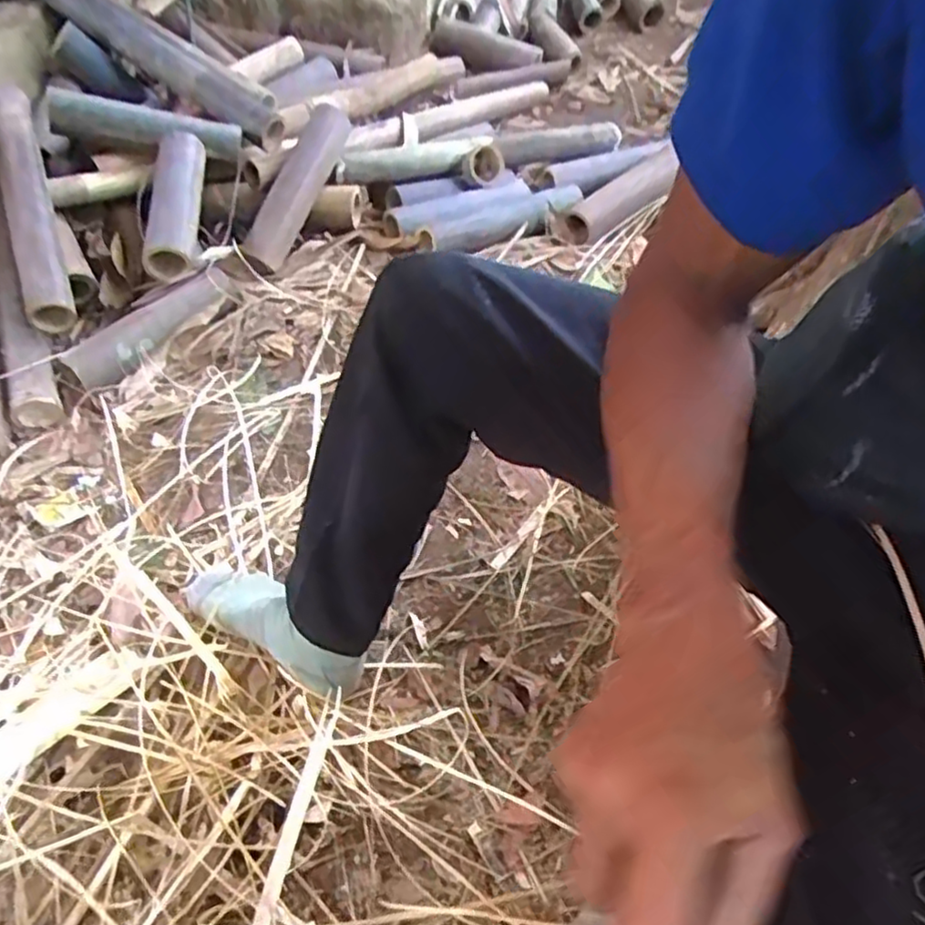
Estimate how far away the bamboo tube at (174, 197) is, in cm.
127.0
